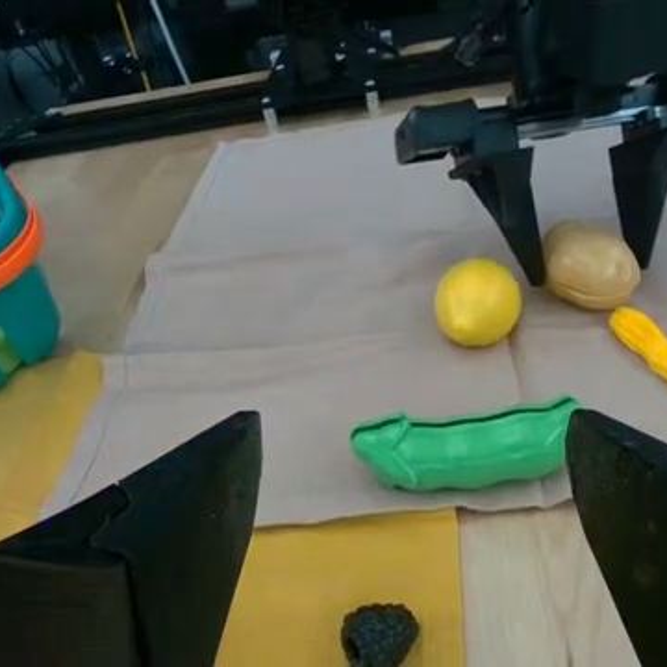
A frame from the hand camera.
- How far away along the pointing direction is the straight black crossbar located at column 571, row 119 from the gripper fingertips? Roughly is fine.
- 23 centimetres.
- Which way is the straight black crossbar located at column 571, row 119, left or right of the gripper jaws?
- Right.
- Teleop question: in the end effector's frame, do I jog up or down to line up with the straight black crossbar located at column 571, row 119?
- Up.
